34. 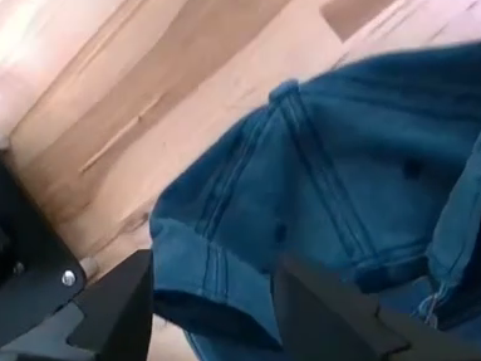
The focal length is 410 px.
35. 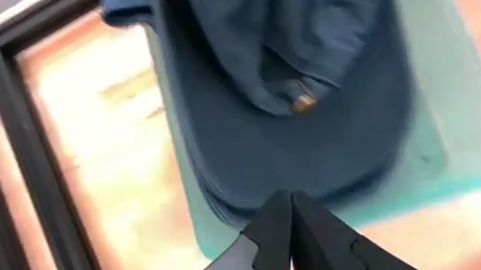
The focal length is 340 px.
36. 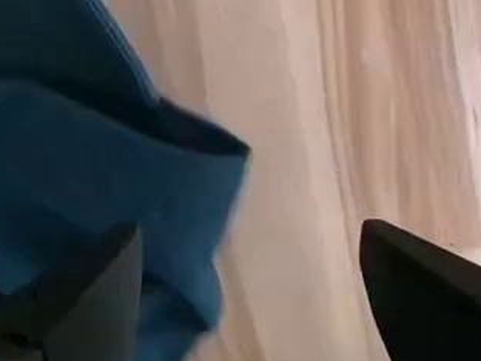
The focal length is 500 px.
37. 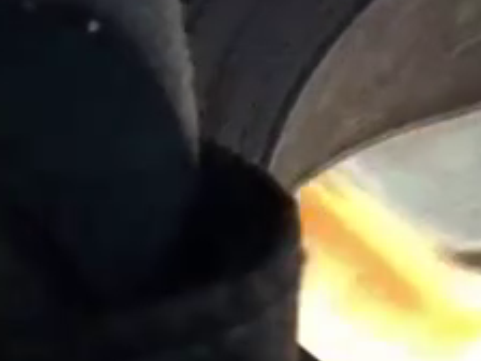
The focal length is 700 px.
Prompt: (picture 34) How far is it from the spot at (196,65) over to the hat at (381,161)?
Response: about 11.3 centimeters

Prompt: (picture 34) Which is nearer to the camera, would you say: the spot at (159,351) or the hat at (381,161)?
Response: the hat at (381,161)

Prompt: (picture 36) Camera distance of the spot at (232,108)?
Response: about 21.2 centimeters

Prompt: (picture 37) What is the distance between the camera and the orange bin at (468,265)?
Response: about 33.7 centimeters

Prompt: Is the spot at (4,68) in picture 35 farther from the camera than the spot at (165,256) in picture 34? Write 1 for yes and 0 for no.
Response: 1

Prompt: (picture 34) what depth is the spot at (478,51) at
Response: about 19.0 centimeters

